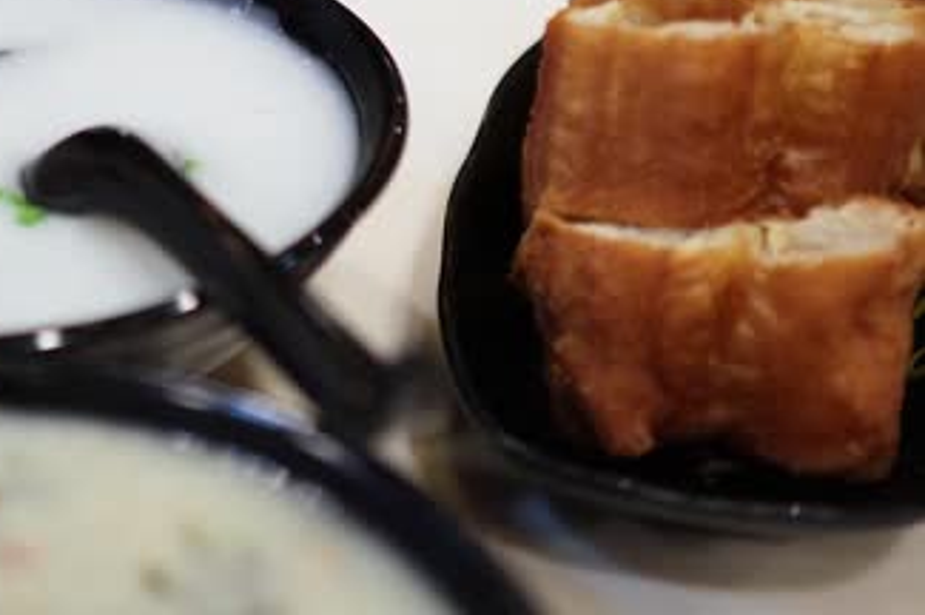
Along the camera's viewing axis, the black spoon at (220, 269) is 0.503 metres out.
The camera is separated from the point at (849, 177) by 0.576 metres.
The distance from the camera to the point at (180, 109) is 0.610 metres.
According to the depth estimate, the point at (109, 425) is 0.455 metres from the camera.
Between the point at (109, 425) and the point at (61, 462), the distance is 0.011 metres.
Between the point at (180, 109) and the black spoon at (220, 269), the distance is 0.114 metres.
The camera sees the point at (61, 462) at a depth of 0.451 metres.
